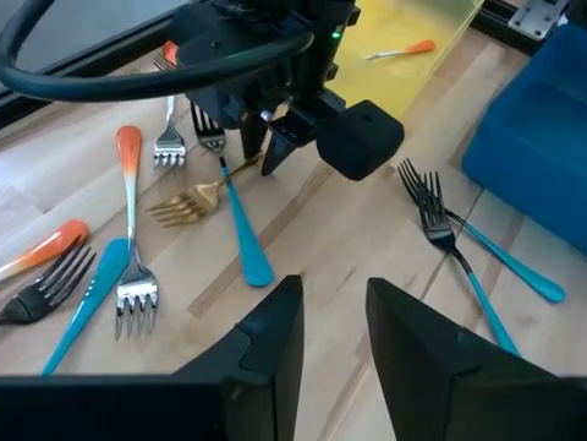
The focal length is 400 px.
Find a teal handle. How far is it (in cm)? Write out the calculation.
Position in the image: (114, 262)
Edges: (64, 356), (125, 239)
Apparent size = √((125 − 64)² + (356 − 239)²) = 132 px
True size ≈ 8.4 cm
Depth = focal length × true size / apparent size = 400 × 8.4 / 132 = 25.5 cm
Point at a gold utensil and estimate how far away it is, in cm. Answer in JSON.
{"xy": [179, 212], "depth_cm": 31.2}
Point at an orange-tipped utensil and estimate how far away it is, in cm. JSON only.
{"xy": [426, 44], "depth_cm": 49.8}
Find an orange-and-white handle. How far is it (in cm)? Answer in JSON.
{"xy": [130, 135], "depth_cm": 34.4}
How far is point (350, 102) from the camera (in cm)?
41.3
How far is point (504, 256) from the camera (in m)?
0.34
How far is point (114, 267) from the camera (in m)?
0.28
